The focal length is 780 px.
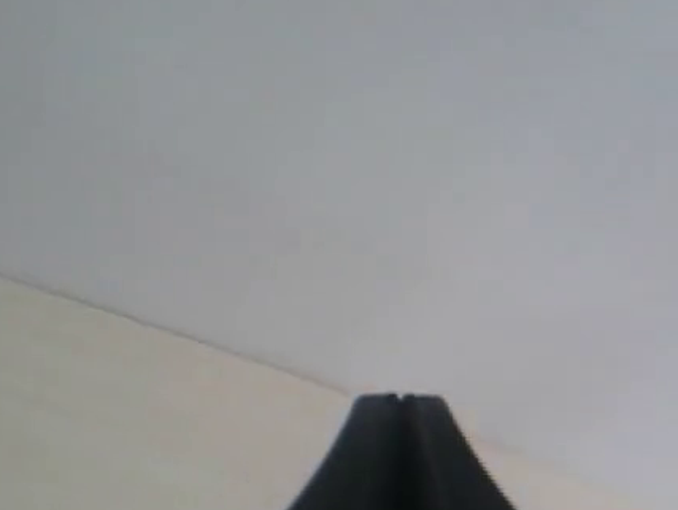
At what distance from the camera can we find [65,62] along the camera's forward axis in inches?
19.46

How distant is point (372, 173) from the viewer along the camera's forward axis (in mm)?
550

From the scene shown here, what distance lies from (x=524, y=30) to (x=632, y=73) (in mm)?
81

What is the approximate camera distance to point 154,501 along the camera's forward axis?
538 millimetres

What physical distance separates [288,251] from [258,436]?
146mm

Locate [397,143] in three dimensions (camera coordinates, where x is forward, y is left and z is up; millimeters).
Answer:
(535, -40, 77)

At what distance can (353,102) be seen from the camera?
1.687 feet

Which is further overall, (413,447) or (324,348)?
(324,348)

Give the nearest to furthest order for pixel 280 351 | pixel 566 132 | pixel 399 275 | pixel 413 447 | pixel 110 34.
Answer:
pixel 413 447 < pixel 110 34 < pixel 566 132 < pixel 399 275 < pixel 280 351

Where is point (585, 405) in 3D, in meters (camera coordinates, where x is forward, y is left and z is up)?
(0.720, -0.230, -0.141)

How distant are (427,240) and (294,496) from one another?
21.5 cm

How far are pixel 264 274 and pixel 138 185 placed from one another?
0.12m

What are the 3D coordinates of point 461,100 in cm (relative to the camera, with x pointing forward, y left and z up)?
(51.4, -8.1, 10.3)

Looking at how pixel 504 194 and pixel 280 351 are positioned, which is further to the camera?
pixel 280 351

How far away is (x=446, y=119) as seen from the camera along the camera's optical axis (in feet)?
1.72

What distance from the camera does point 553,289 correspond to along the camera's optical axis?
0.62m

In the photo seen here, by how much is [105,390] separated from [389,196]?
0.25 meters

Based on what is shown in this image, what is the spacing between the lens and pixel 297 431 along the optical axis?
637 mm

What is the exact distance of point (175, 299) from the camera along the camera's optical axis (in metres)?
0.62

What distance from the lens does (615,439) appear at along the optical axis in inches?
29.65

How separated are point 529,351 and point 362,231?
200mm

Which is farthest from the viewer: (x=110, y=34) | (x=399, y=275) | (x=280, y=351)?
(x=280, y=351)

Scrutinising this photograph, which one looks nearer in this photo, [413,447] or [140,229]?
[413,447]
